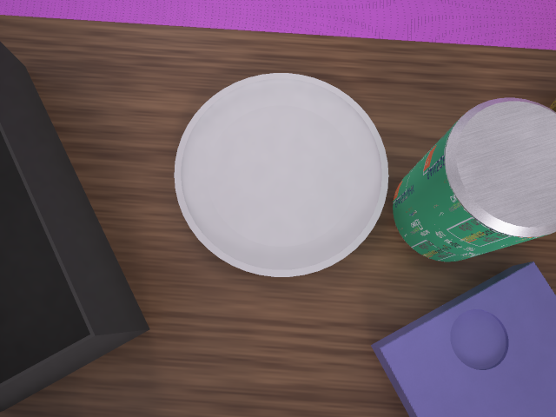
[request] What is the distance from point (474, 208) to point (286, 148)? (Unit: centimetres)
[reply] 15 centimeters.
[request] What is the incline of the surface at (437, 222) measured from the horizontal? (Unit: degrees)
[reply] 90°.
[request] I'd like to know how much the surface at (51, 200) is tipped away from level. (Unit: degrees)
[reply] 90°.
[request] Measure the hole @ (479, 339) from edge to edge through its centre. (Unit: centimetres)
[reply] 4 centimeters.
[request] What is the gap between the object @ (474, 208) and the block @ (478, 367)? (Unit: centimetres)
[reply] 2 centimeters.
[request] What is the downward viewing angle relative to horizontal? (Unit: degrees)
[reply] 76°.
